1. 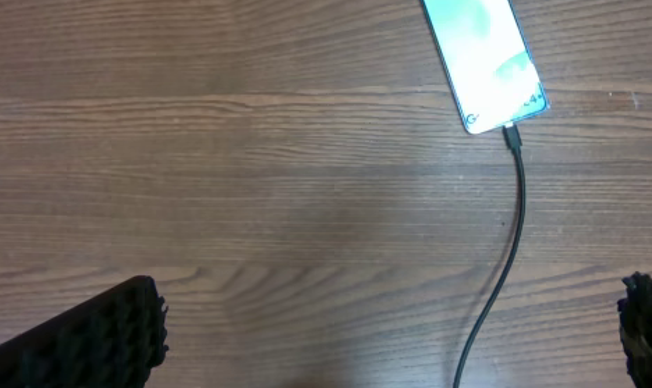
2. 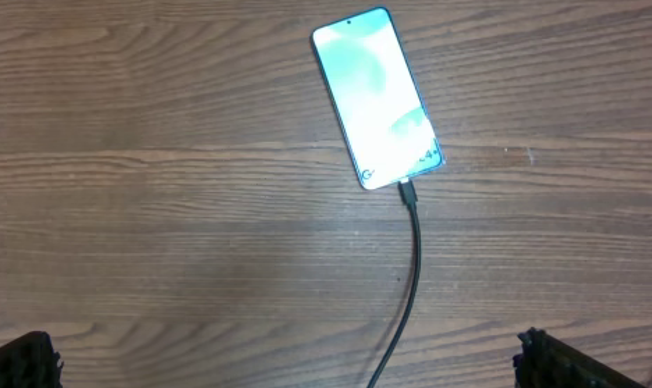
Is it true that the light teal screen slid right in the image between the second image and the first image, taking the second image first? Yes.
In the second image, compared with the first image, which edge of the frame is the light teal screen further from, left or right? Right.
